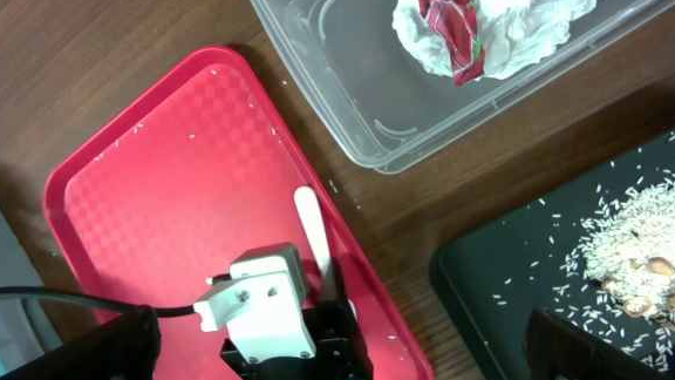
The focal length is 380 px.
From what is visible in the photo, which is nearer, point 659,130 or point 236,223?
point 659,130

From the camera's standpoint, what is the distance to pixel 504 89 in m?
0.317

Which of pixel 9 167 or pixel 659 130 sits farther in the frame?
pixel 9 167

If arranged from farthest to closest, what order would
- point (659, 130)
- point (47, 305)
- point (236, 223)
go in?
point (47, 305) > point (236, 223) > point (659, 130)

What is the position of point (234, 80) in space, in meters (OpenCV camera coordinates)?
(-0.103, -0.110, 0.382)

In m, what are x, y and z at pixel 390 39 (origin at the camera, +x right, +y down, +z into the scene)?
(0.049, -0.137, 0.342)

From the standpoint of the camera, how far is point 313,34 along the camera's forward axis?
35.8 cm

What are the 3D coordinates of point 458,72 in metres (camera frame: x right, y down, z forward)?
(0.094, -0.091, 0.292)

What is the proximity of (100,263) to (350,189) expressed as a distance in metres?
0.304

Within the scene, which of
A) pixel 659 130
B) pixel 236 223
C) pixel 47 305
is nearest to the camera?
pixel 659 130

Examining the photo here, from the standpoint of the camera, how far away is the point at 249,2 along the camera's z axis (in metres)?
0.377

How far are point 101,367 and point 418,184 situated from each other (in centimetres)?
29.8

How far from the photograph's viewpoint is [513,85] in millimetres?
315

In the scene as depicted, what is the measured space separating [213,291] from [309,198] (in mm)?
147

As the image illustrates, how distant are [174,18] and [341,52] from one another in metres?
0.190

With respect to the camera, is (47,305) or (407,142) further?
(47,305)

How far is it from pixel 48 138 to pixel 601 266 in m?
0.589

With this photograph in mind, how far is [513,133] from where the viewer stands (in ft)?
1.059

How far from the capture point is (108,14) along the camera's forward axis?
0.419m

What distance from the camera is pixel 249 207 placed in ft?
1.259

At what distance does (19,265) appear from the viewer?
0.449 meters

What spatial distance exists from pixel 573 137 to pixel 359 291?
229 millimetres

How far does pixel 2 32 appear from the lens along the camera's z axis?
1.501 ft
